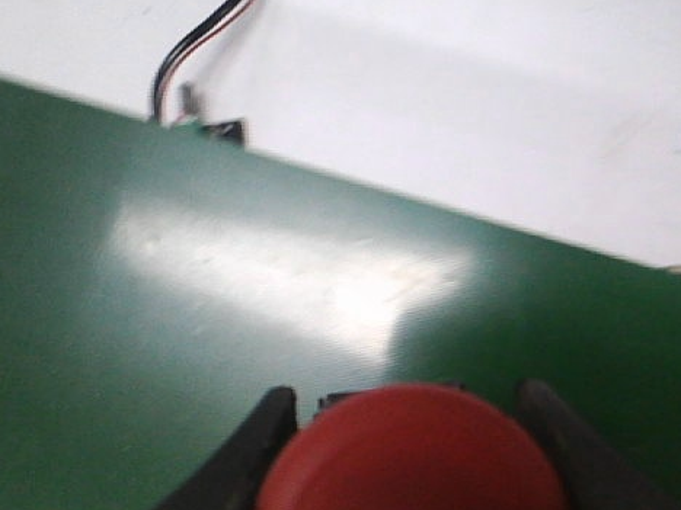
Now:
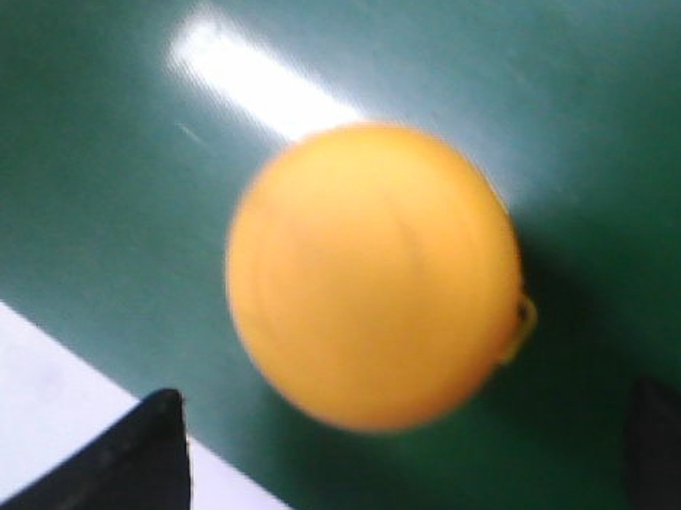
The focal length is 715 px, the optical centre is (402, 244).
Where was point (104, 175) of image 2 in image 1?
out of view
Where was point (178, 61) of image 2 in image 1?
out of view
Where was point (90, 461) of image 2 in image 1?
on the gripper
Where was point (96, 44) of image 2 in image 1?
out of view
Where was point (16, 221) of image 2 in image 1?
out of view
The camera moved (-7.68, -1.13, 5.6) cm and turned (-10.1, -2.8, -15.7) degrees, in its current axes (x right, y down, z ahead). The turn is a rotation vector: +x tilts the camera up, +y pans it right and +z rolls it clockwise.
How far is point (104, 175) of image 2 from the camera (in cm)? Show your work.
In image 1: out of view, so can't triangulate
Depth by eye ≈ 17.0 cm
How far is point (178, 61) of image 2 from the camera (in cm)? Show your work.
In image 1: out of view, so can't triangulate
Depth by eye ≈ 16.8 cm
